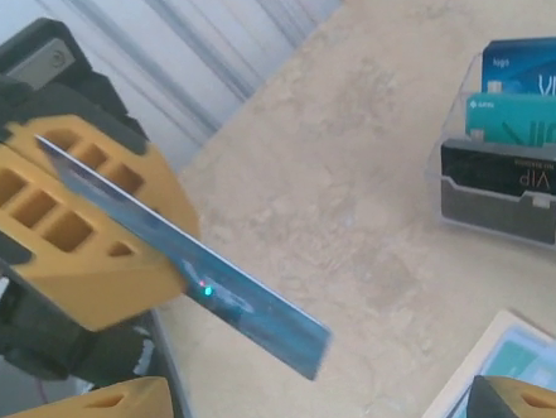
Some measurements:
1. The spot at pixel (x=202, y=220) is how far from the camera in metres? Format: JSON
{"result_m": 0.608}
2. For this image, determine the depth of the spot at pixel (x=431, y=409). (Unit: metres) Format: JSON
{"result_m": 0.298}
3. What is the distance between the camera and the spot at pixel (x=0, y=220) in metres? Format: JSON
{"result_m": 0.137}
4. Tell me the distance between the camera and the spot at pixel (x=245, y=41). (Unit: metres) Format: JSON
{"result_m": 0.742}
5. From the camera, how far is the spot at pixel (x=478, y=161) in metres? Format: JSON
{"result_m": 0.324}
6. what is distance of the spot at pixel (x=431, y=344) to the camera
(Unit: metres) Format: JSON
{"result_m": 0.323}
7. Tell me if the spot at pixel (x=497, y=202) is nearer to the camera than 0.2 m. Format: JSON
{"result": false}
